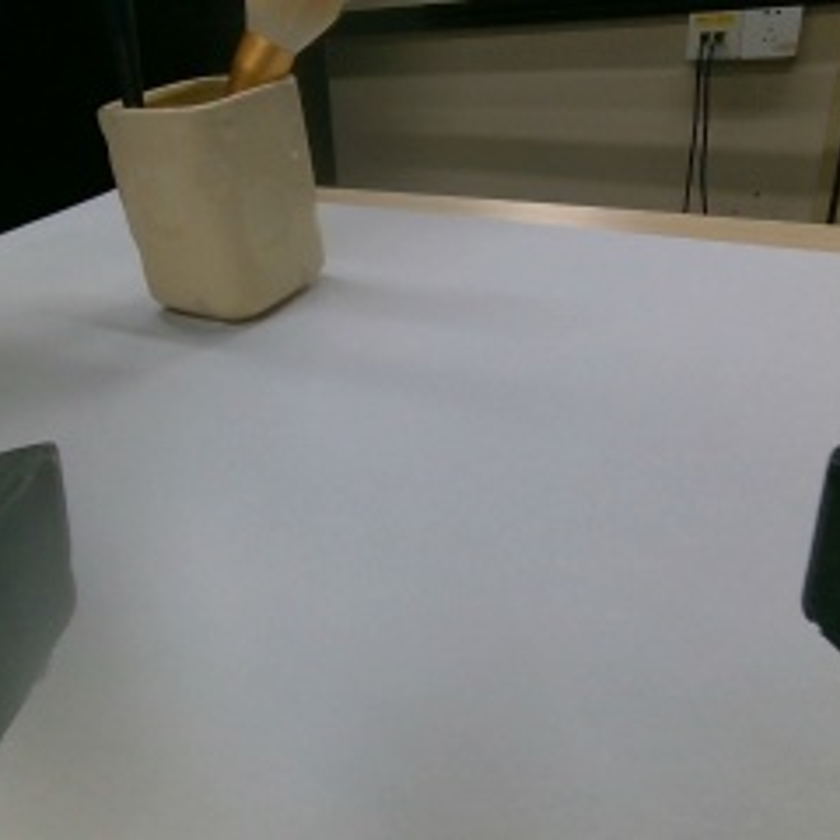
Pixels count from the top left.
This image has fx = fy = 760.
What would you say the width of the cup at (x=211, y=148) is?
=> About 99 millimetres.
